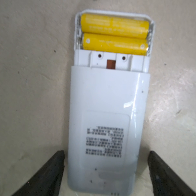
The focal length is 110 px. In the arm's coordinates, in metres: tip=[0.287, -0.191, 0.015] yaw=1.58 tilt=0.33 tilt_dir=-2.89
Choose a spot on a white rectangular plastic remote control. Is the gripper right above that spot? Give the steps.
White rectangular plastic remote control: pixel (107, 101)
Where the gripper would land: (104, 158)
Error right in the picture ≈ 0.004 m
Error up in the picture ≈ 0.049 m
Picture right, in the arm's axes = (cos(yaw), sin(yaw)) = (cos(1.58), sin(1.58)) = (-0.009, 1.000)
Picture up, in the arm's axes = (-sin(yaw), cos(yaw)) = (-1.000, -0.009)
Move = error right * picture right + error up * picture up = 0.004 * (-0.009, 1.000) + 0.049 * (-1.000, -0.009) = (-0.049, 0.004) m
New position = tip + move = (0.287, -0.191) + (-0.049, 0.004) = (0.238, -0.187) m
Distance to move = sqrt((-0.049)^2 + 0.004^2) = 0.049 m
Lined up (within 0.02 m)? 0.049 >= 0.02, so no
